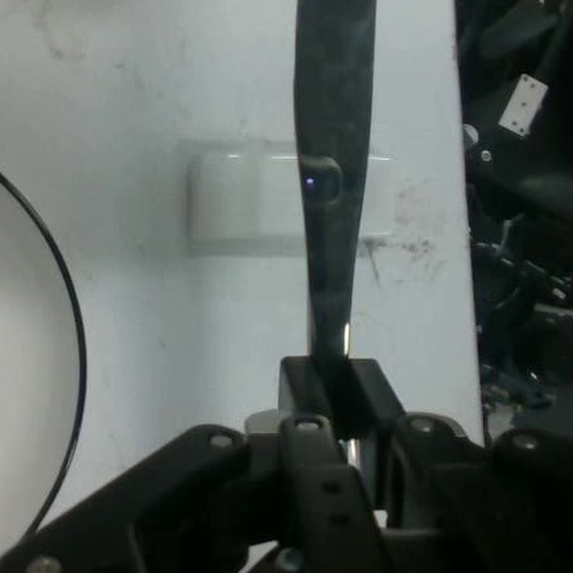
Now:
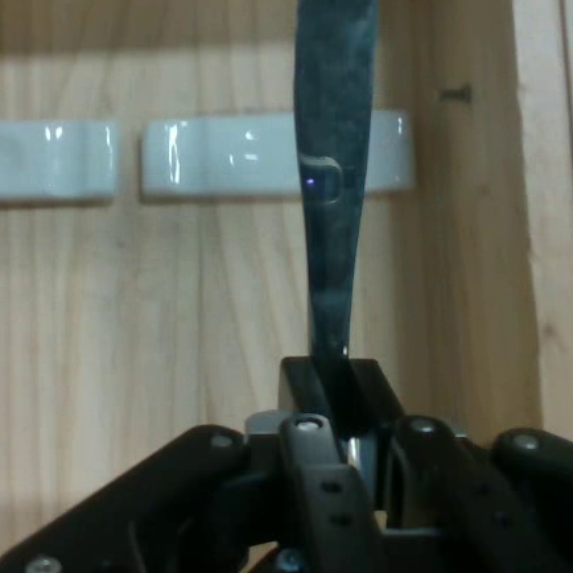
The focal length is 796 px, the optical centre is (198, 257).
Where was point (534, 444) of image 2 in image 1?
on the gripper
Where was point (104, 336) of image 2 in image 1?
out of view
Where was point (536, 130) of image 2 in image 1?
out of view
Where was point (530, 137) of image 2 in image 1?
out of view
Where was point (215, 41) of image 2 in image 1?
out of view
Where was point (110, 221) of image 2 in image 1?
out of view
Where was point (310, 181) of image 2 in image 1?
moved
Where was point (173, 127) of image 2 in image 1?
out of view
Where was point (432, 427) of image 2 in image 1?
on the gripper
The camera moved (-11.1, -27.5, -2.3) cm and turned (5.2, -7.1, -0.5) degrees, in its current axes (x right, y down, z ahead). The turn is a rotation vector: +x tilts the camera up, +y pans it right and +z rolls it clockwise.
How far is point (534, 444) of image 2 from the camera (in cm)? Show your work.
Same point in image 1: it moves with the camera, so can't triangulate
Depth ≈ 13.2 cm
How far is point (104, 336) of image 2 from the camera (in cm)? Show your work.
Same point in image 1: out of view, so can't triangulate
Depth ≈ 35.1 cm
